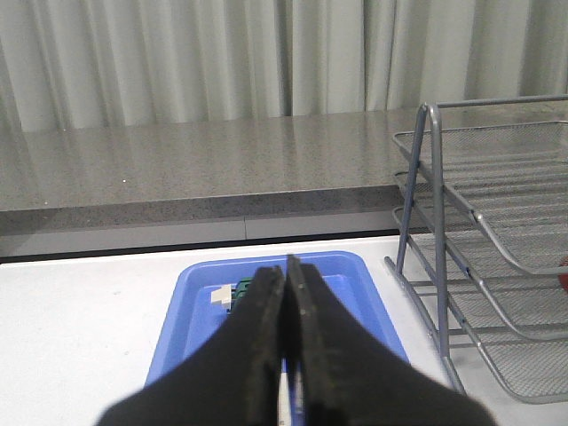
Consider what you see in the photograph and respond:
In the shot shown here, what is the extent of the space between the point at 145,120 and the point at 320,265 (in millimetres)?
813

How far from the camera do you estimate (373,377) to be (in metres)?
0.068

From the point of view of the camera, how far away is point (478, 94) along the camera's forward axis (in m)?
1.276

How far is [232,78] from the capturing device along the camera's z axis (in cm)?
119.1

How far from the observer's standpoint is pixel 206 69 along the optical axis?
1.211m

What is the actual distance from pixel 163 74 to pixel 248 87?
9.11 inches

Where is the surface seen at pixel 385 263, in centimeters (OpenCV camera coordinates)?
(15.7, 10.9, 68.0)

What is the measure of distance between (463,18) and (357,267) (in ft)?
2.830

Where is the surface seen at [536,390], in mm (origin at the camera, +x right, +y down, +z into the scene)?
(245, 192, 426)

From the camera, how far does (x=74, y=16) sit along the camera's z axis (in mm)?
1131

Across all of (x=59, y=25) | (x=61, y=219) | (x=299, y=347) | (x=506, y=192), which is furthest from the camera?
(x=59, y=25)

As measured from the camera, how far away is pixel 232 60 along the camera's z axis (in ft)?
3.846

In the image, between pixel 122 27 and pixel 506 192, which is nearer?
pixel 506 192

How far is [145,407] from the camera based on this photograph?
6.1cm

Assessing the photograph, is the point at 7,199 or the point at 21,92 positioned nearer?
the point at 7,199

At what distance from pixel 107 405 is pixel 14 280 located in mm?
344

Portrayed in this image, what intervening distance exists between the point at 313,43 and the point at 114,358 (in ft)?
3.087

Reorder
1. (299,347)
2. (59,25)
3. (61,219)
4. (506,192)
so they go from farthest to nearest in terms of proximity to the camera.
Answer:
(59,25) > (61,219) > (506,192) > (299,347)

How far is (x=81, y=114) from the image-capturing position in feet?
3.986

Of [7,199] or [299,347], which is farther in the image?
[7,199]

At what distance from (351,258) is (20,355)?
17.43 inches

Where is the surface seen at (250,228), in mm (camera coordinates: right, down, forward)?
(-59, 61, 749)

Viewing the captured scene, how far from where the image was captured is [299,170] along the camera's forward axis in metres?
0.818
